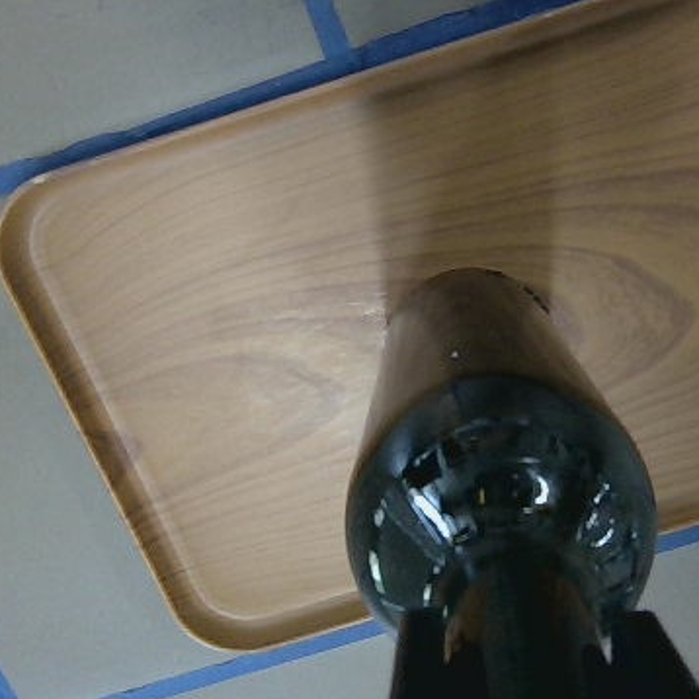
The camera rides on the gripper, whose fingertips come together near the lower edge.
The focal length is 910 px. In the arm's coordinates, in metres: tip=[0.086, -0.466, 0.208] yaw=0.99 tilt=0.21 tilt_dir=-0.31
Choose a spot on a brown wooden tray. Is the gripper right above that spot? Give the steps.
Brown wooden tray: at (614, 149)
Spot straight below the gripper: (461, 317)
Gap right in the image ~ 0.060 m
Gap up in the image ~ 0.066 m
Image right, in the arm's axes = (cos(yaw), sin(yaw)) = (cos(0.99), sin(0.99)) = (0.549, 0.836)
Image up, in the arm's axes = (-sin(yaw), cos(yaw)) = (-0.836, 0.549)
Move = gap right * image right + gap up * image up = 0.060 * (0.549, 0.836) + 0.066 * (-0.836, 0.549) = (-0.022, 0.086) m
Goal = tip + move = (0.086, -0.466) + (-0.022, 0.086) = (0.064, -0.380) m
Distance to move = sqrt((-0.022)**2 + 0.086**2) = 0.089 m
Lined up (within 0.02 m)? 0.089 >= 0.02, so no
